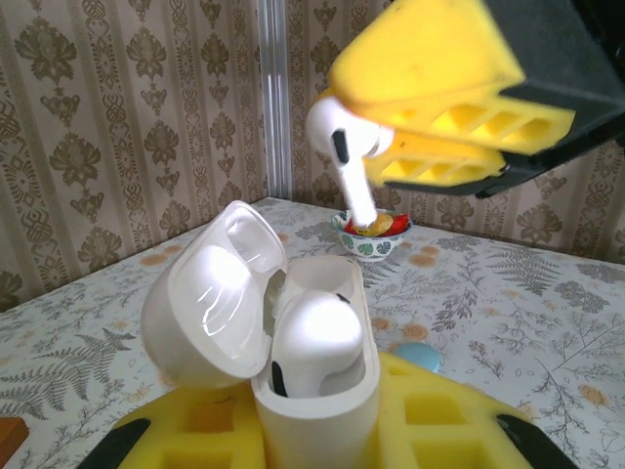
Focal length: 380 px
Distance of the white pebble-shaped plastic charging case at column 317, row 401 from the lens?
1) 2.8 cm
2) 1.4 cm
3) 5.5 cm
4) 10.9 cm
Answer: 3)
Check which of pixel column 32, row 435 and the white plastic wireless earbud at column 344, row 147 is farther from the camera.
1) the white plastic wireless earbud at column 344, row 147
2) pixel column 32, row 435
Answer: 2)
is pixel column 485, row 245 closer than 100 cm to the camera
1) Yes
2) No
Answer: 1)
what depth is pixel column 312, row 281 at
1) 4.5 cm
2) 6.4 cm
3) 12.7 cm
4) 9.0 cm
Answer: 4)
Of the two, pixel column 104, row 198 and pixel column 477, row 24, which is closest to the camera?
1) pixel column 477, row 24
2) pixel column 104, row 198
Answer: 1)
